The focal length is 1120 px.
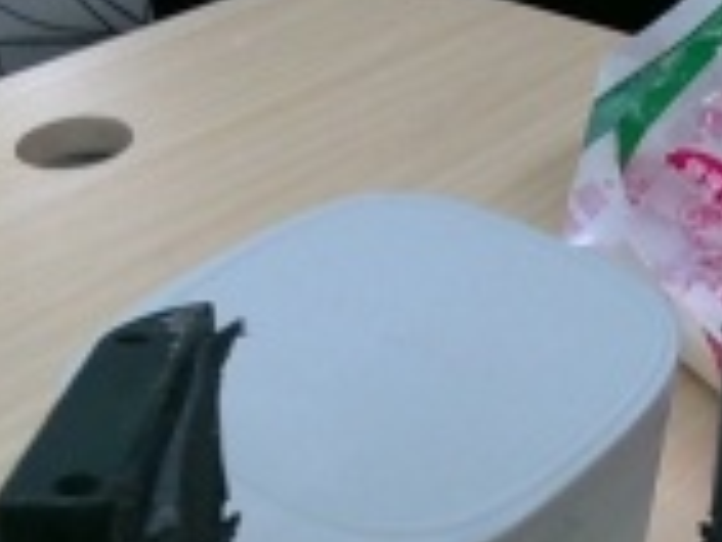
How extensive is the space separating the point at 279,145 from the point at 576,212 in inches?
5.94

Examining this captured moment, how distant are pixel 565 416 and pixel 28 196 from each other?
336mm

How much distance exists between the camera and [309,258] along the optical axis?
18.6cm

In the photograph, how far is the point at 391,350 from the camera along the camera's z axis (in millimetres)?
165

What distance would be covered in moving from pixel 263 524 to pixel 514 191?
31.3cm

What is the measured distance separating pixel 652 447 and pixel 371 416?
0.043 metres

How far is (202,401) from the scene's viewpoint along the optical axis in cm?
9.4

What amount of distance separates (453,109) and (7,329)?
0.741ft

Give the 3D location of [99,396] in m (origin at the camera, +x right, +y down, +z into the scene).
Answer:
(-0.020, 0.010, 0.086)

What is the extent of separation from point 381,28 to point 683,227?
28.4 cm

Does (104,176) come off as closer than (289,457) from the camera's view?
No

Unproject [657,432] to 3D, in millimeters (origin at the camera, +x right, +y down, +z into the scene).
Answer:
(44, 24, 164)

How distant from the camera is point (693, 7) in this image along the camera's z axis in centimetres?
38.7

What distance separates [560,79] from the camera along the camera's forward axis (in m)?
0.528

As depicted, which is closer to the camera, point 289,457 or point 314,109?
point 289,457

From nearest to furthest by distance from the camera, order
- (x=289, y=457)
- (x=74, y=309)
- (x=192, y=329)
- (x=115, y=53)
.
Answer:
(x=192, y=329)
(x=289, y=457)
(x=74, y=309)
(x=115, y=53)

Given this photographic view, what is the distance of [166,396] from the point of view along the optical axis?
87 mm

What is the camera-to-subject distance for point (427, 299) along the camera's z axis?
176 millimetres

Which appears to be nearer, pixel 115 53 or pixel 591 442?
pixel 591 442

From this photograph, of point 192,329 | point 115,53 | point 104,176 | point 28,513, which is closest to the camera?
point 28,513

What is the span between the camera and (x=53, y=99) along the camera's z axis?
521 millimetres

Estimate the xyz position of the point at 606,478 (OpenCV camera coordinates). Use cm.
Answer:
(3.4, 2.9, 15.2)

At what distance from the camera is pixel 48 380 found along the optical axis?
34.5cm
